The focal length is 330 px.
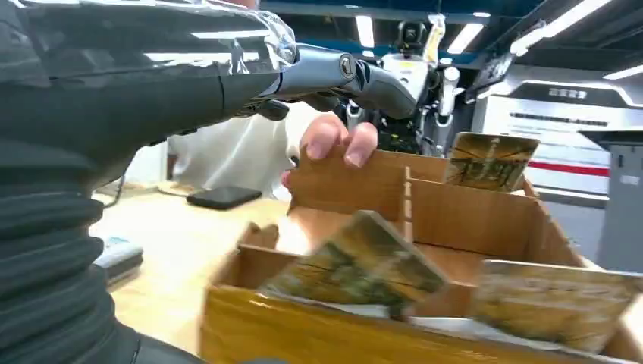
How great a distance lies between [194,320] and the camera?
238mm

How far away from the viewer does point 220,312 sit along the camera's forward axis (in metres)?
0.14

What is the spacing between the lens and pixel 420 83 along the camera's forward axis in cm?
194.0

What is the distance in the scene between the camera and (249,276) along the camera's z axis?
0.573 ft

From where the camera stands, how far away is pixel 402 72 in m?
1.96

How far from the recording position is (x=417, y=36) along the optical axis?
6.635ft

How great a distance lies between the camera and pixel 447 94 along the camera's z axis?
77.23 inches

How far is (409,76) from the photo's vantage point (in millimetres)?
1949

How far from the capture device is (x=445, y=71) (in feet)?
6.49
